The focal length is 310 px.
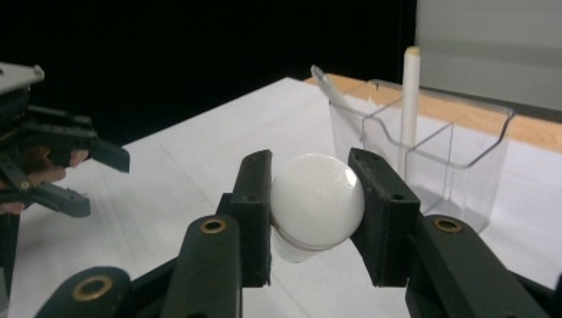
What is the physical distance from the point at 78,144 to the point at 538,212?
0.414 metres

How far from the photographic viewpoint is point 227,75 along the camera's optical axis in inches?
40.41

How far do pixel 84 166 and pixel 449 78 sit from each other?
1774 millimetres

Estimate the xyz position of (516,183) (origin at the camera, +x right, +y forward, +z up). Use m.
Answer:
(0.220, 0.288, -0.023)

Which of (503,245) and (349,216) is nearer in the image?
(349,216)

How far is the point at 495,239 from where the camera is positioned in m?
0.243

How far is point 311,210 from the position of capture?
8.4cm

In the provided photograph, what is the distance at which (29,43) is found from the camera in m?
0.701

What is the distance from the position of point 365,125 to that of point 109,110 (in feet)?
2.608

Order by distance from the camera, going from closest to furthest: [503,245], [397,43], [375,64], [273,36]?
1. [503,245]
2. [273,36]
3. [397,43]
4. [375,64]

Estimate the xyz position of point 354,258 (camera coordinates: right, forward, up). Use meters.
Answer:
(0.060, 0.254, -0.081)

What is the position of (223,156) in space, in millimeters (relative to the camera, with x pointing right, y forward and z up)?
(-80, 437, 4)

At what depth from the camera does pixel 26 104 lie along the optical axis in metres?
0.286

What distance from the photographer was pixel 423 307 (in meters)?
0.068

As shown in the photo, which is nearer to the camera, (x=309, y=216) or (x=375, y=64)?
(x=309, y=216)

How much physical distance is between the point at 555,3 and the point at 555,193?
141.3 cm

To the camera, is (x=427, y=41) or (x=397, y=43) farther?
(x=427, y=41)

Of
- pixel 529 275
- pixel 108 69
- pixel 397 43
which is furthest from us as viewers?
pixel 397 43

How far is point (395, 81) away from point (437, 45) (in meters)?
0.489

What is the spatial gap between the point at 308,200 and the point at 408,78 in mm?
215

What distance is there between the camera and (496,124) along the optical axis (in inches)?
8.65

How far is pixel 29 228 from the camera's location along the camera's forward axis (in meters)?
0.375

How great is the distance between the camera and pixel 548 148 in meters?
0.349
